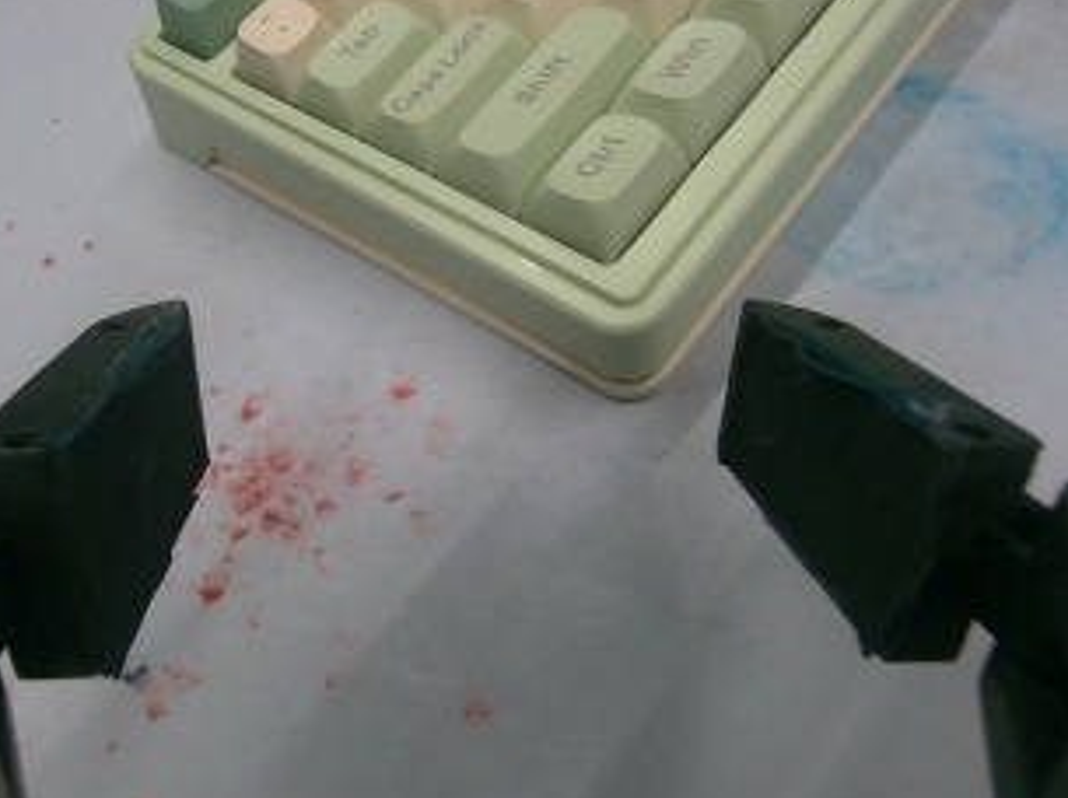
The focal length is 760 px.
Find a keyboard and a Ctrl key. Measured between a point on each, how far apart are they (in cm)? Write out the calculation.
Keyboard: pixel (562, 141), depth ≈ 12.6 cm
Ctrl key: pixel (618, 173), depth ≈ 11.6 cm
Offset in the image plane ≈ 1.1 cm
Depth offset = 12.6 - 11.6 = 1.0 cm
Distance = sqrt(offset in the image plane^2 + depth offset^2) = sqrt(1.1^2 + 1.0^2) = 1.5 cm
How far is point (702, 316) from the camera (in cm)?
12.7
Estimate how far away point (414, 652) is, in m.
0.121
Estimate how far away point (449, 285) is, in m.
0.142
